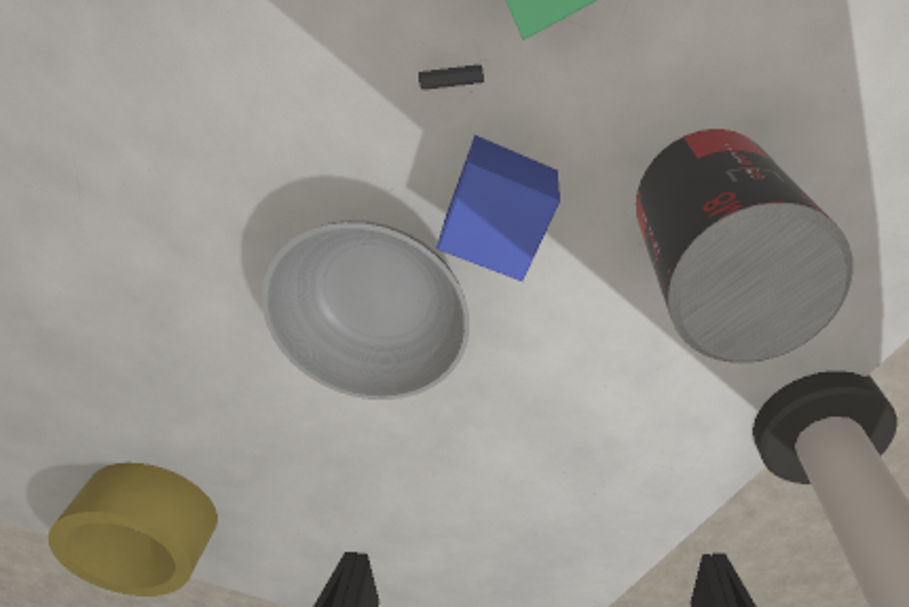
(1) find the forward offset of the block at (499, 210) from the fingertips along the gripper's pointing direction
Solution: 204 mm
(2) Where is the driver bit left-right relative to the gripper fingers, and how far?
Solution: 41 mm to the left
(3) Estimate how far the bowl at (366, 309) sits to the left or right of the gripper tips.
Solution: 103 mm to the left
(4) can u tell if the can is left or right of gripper
Solution: right
(5) Still short of the driver bit after the jaws advance 200 mm straight ahead?
Solution: yes
(6) Would a 91 mm advance of the TCP along its approach vector fall short of the can?
Solution: yes
(7) How far are the tips of the gripper jaws from the spot at (130, 237)?
Solution: 345 mm
